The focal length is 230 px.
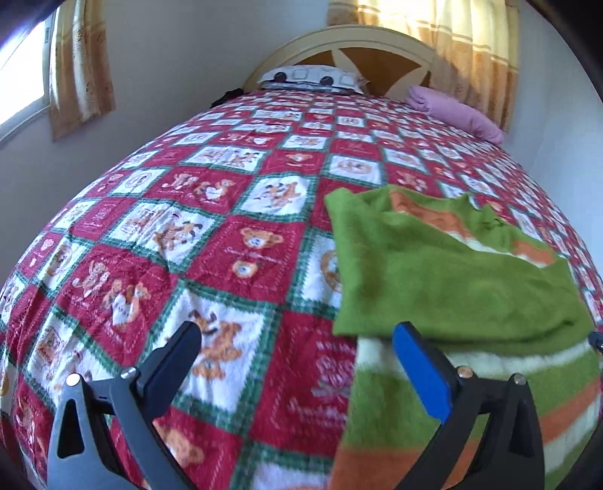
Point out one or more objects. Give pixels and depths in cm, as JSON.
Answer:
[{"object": "sweater", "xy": [452, 287], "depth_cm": 16.0}]

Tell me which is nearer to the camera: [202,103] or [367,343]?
[367,343]

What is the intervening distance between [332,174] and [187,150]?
0.950 ft

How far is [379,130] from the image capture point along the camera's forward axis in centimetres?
52.7

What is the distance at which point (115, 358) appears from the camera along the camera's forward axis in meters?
0.123

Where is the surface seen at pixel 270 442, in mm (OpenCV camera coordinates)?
(-13, 107, 101)

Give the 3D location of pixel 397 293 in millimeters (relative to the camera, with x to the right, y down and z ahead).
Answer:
(74, 26, 154)

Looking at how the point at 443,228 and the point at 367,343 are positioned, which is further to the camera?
the point at 443,228

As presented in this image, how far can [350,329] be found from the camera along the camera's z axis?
138 millimetres

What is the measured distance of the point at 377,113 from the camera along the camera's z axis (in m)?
0.714

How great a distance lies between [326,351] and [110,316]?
0.588 ft

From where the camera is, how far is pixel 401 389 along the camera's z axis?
116 mm

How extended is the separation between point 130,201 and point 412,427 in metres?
0.396

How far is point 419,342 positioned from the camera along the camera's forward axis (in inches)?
3.36

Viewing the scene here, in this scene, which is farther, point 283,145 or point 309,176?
point 283,145

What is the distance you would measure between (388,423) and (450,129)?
1.164 meters

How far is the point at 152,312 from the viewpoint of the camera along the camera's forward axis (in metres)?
0.155

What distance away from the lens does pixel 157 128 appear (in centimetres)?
118.9
